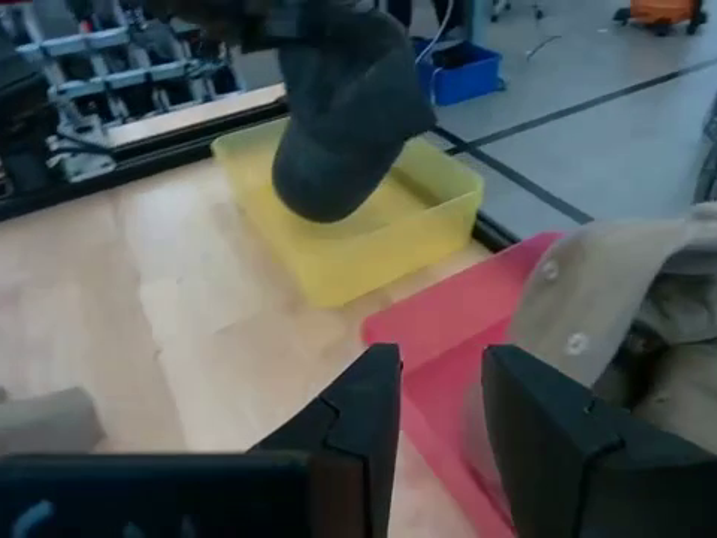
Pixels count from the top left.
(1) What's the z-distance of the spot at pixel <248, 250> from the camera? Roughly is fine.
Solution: 50 centimetres
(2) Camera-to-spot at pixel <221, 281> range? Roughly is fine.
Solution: 47 centimetres
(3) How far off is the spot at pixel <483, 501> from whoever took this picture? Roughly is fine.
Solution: 23 centimetres
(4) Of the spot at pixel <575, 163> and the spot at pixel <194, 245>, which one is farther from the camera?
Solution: the spot at pixel <575, 163>
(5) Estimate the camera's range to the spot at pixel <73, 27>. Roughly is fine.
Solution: 198 centimetres
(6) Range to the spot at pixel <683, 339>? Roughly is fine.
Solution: 21 centimetres
